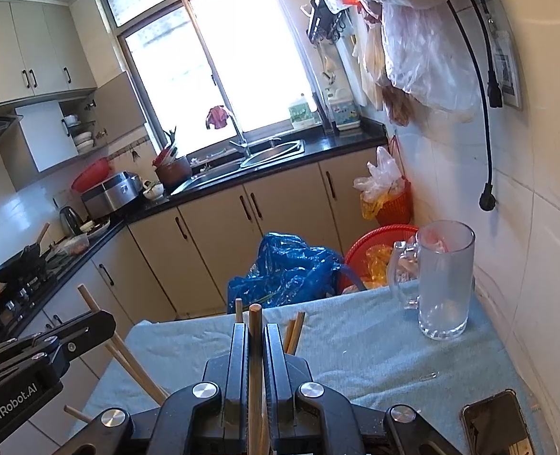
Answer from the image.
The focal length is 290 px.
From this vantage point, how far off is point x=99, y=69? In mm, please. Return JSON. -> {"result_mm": 1590}
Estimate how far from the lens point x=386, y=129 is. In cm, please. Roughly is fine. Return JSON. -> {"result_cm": 119}
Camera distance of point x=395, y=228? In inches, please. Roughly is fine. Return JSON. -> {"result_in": 33}
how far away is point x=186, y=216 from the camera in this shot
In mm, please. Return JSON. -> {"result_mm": 1457}
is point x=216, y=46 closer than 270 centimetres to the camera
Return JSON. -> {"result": true}
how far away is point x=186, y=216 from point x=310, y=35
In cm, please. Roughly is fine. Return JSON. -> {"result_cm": 125}
